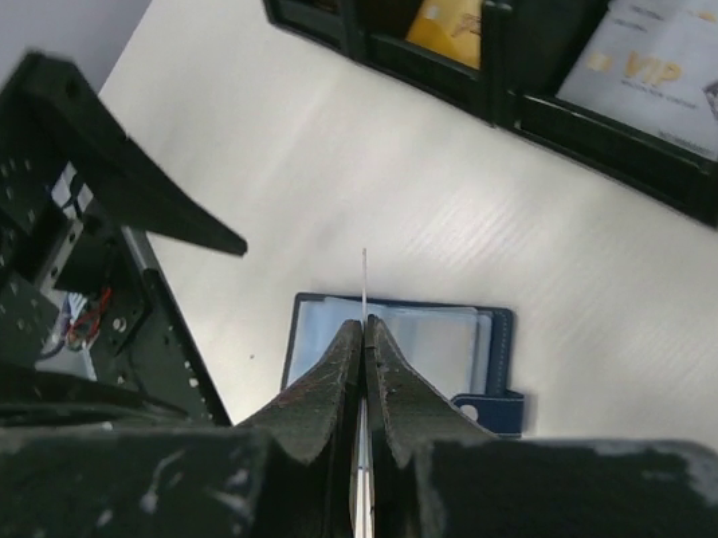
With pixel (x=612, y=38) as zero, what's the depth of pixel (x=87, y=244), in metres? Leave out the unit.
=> 0.272
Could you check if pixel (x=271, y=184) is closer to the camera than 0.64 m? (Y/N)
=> Y
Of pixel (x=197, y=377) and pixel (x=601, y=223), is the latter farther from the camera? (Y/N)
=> N
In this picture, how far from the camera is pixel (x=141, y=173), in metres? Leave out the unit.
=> 0.245
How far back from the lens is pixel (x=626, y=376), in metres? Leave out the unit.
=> 0.240
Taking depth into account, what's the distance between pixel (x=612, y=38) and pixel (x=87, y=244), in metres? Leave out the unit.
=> 0.492
